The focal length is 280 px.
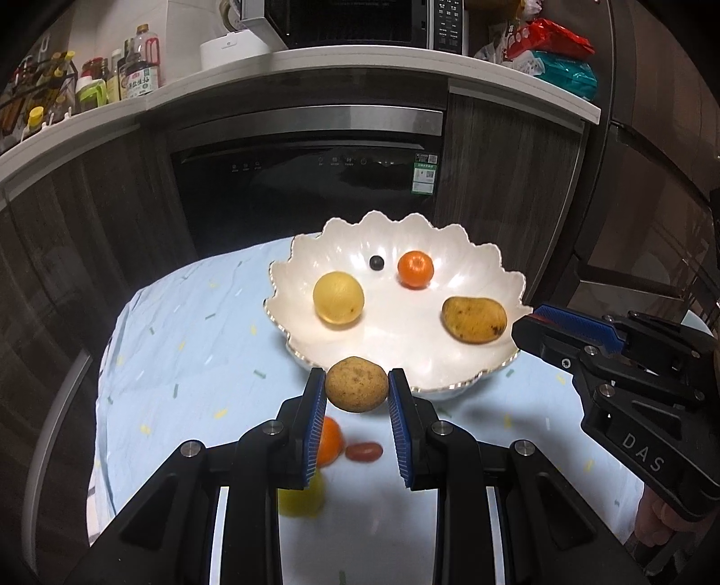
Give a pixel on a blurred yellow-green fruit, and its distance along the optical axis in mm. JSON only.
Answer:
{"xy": [302, 497], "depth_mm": 153}

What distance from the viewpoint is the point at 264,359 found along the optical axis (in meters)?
0.28

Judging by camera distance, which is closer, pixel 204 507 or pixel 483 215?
pixel 204 507

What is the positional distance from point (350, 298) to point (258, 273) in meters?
0.18

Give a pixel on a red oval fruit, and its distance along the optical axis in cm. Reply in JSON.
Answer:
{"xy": [363, 451], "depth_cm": 20.3}

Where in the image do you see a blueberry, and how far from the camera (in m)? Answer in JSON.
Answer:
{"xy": [376, 262], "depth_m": 0.381}

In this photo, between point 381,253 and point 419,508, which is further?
point 381,253

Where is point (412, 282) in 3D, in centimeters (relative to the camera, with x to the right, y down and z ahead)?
(7.1, -2.9, 34.6)

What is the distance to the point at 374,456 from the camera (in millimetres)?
203

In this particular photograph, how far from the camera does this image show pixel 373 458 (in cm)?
20.4

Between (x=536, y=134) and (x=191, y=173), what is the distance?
74.4 centimetres

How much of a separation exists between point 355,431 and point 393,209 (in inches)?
17.80

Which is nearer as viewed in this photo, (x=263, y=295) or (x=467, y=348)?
(x=467, y=348)

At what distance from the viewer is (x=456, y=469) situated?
60mm

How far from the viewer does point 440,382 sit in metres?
0.25

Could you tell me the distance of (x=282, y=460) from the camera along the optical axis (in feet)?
0.23

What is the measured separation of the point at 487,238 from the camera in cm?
56.8

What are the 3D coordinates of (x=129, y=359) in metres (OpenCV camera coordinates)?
(-0.288, 0.068, 0.258)

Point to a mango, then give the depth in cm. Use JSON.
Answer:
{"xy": [474, 318], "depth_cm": 27.0}

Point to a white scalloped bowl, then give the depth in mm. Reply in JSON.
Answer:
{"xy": [455, 360], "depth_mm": 272}

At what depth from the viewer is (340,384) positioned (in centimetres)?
10.8

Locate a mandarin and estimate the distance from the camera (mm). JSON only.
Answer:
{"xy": [415, 269], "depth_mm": 338}

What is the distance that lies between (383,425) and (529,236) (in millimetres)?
564
